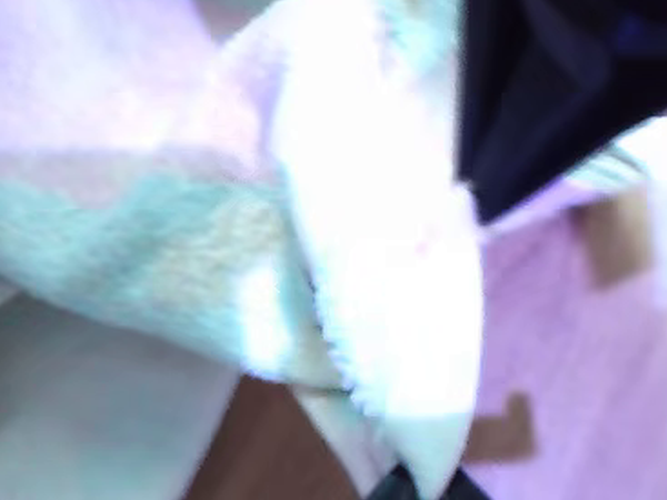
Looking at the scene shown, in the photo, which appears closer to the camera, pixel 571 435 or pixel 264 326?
pixel 264 326

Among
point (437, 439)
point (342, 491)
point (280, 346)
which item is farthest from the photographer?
point (342, 491)

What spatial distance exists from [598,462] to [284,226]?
0.124 meters

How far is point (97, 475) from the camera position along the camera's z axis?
0.768 ft

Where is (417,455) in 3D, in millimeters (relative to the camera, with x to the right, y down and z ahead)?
(12, 31, 120)

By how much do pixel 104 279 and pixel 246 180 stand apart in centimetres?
4.5

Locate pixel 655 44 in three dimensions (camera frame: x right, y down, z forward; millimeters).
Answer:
(51, -32, 129)

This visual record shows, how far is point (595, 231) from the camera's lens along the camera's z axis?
0.867ft

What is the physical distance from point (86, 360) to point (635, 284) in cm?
17.1

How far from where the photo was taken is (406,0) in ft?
0.795

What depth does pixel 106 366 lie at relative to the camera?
24.2 centimetres

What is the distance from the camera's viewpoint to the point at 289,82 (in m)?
0.223

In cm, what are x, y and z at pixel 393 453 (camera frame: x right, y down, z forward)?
(0.9, 3.1, 12.2)

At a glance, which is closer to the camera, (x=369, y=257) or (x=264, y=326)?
(x=369, y=257)

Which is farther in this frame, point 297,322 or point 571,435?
point 571,435

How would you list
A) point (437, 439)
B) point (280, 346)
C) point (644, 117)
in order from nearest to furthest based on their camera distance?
point (437, 439) → point (644, 117) → point (280, 346)

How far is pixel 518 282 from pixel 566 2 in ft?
0.456

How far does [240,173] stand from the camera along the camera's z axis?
0.742 feet

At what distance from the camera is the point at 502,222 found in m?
0.263

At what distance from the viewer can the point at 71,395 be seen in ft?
0.791

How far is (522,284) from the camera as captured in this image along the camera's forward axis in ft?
0.850

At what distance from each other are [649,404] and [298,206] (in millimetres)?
137

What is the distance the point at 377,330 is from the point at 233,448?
0.115 m
